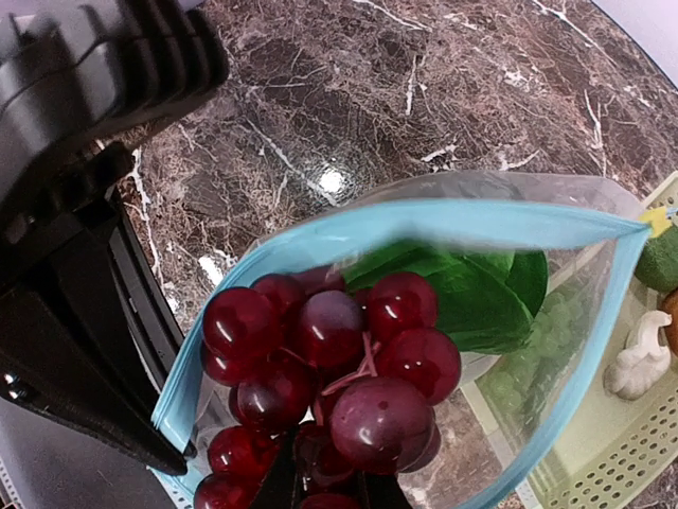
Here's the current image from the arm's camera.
### Which is farther away in this picture, pixel x=374, y=357 or pixel x=407, y=400?
Pixel x=374, y=357

### Give me the range from the camera to pixel x=435, y=169.
33.8 cm

### Check which of pixel x=630, y=365 and pixel x=183, y=151 is farther from the camera.
Pixel x=183, y=151

### Estimate the distance between the camera and pixel x=225, y=162.
37.4 cm

### Depth reading at pixel x=245, y=278?
11.9 cm

